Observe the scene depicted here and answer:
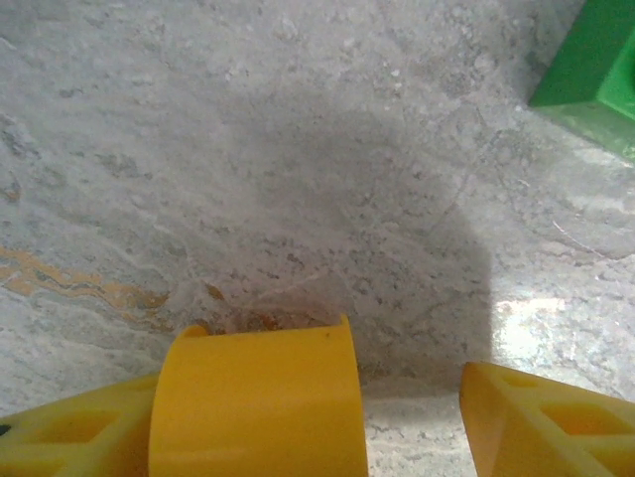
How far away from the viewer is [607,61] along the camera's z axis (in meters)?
0.062

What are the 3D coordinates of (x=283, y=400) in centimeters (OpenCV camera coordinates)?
(-0.6, 2.6, 6.3)

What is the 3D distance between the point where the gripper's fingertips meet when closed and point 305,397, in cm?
3.1

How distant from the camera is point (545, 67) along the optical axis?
3.04 inches

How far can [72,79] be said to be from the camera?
2.93 inches

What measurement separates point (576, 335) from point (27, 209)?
128mm

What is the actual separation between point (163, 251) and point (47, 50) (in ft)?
0.143

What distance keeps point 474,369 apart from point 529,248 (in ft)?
0.097

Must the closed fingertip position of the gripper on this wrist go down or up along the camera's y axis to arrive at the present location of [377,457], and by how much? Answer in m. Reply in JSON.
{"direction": "down", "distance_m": 0.022}

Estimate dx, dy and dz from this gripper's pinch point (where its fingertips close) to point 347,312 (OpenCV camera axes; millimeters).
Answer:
(5, -18, -3)

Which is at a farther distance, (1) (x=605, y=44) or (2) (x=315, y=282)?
(2) (x=315, y=282)

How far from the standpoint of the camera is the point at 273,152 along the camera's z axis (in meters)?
0.079

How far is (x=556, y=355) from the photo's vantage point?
95 mm

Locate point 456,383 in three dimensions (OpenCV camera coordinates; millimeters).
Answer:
(33, 36, 96)

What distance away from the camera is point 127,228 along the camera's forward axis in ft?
0.270

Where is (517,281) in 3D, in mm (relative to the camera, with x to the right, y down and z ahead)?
(45, 10, 89)

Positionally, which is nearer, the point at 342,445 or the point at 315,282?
the point at 342,445

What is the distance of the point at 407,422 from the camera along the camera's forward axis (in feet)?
0.322

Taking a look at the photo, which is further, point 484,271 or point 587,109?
point 484,271

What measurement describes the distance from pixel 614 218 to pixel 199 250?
0.302 feet

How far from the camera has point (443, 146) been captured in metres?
0.080

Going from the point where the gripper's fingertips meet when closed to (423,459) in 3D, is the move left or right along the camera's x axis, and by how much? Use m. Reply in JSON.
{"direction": "right", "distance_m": 0.025}

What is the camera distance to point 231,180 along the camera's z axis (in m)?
0.081

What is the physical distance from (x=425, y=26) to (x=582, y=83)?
3.0 centimetres

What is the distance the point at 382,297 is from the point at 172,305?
0.048 meters
